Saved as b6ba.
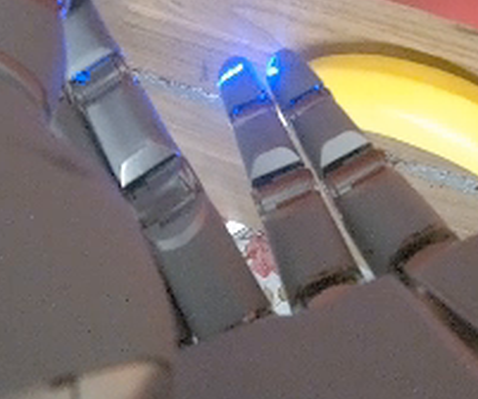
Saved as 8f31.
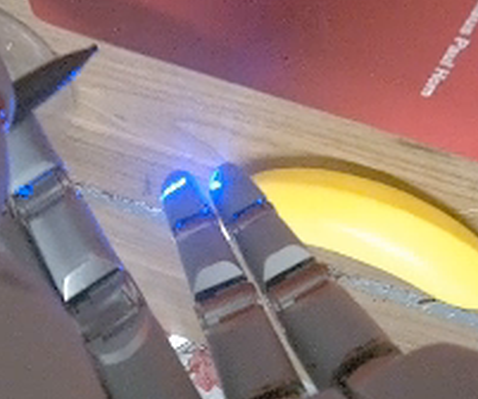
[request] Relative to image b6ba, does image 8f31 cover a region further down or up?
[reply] up
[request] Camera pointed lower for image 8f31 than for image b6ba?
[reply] no
